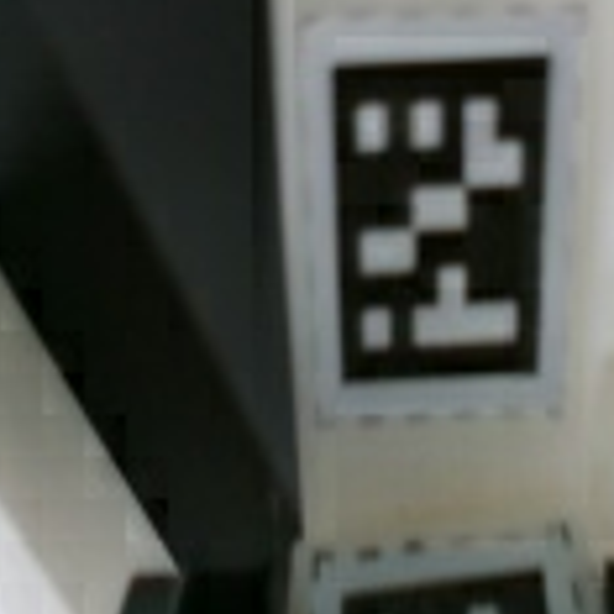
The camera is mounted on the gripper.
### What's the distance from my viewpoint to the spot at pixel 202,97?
The distance between the camera and the spot at pixel 202,97 comes out to 0.192 metres.

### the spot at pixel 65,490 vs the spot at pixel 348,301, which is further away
Measured from the camera, the farther of the spot at pixel 65,490 and the spot at pixel 348,301 is the spot at pixel 65,490.

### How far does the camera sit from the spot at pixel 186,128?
From the viewpoint of this photo, the spot at pixel 186,128 is 0.195 metres away.

